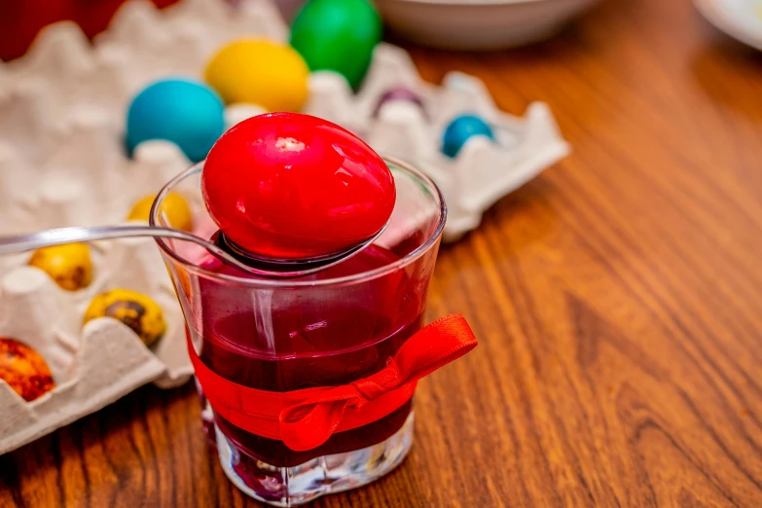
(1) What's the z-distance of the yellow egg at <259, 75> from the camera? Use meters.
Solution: That's 0.509 meters.
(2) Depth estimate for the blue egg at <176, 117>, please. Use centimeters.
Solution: Roughly 47.9 centimeters.
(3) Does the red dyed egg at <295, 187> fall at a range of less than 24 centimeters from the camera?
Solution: no
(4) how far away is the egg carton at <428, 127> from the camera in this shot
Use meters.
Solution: Looks like 0.526 meters.
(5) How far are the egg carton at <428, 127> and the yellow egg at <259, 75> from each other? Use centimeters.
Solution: I'd say 8.3 centimeters.
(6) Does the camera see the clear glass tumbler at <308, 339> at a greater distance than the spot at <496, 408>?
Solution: no
